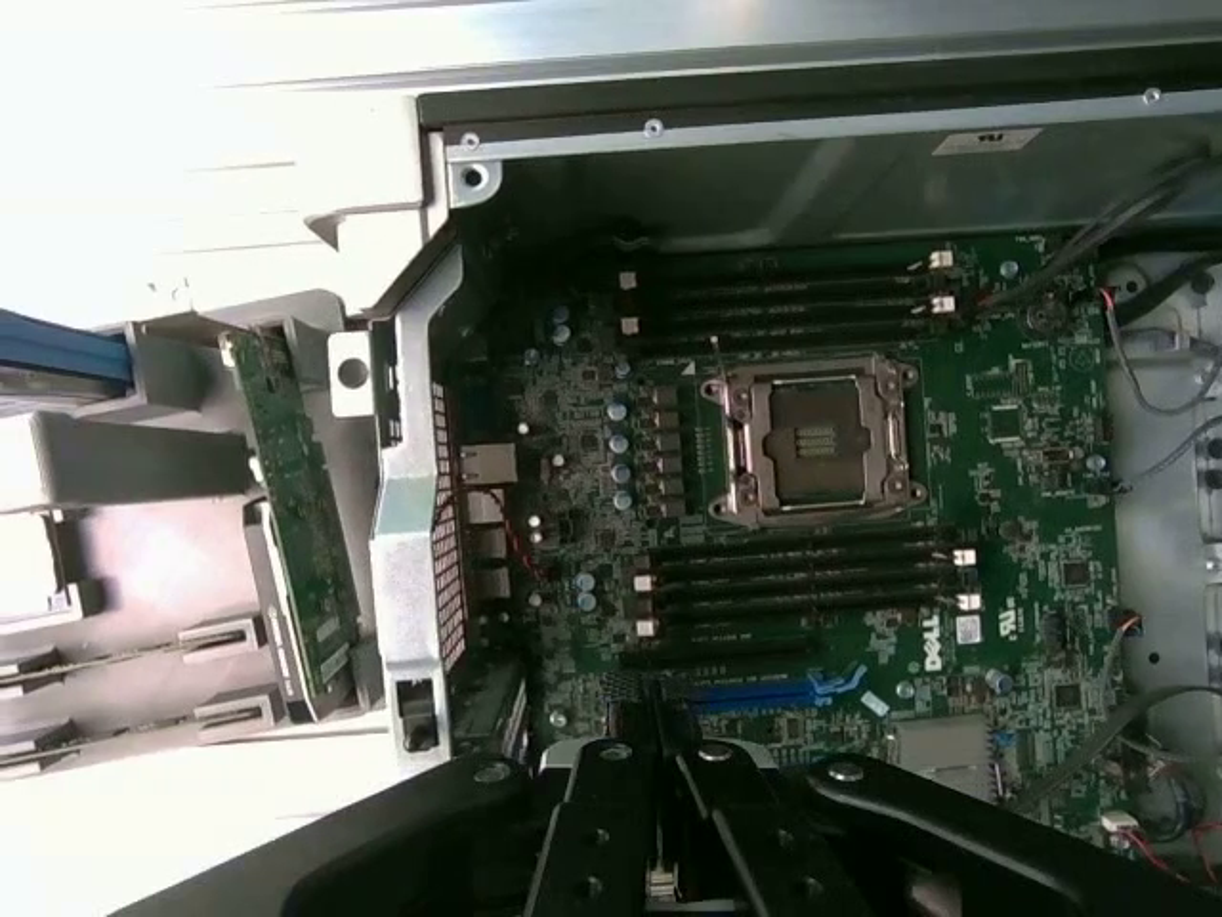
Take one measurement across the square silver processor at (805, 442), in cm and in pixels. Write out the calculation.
True size ≈ 8.3 cm
Opposite edges: (729, 449), (906, 434)
Size in pixels = √((906 − 729)² + (449 − 434)²) = 178 px
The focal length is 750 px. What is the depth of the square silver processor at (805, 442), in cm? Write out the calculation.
Distance = focal length × true size ÷ size in pixels = 750 × 8.3 ÷ 178 = 35.0 cm
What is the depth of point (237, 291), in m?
0.370
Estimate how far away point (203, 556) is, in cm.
36.3
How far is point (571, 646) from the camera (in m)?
0.355
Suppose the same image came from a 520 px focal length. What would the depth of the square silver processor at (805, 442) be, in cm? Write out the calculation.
Distance = focal length × true size ÷ size in pixels = 520 × 8.3 ÷ 178 = 24.2 cm
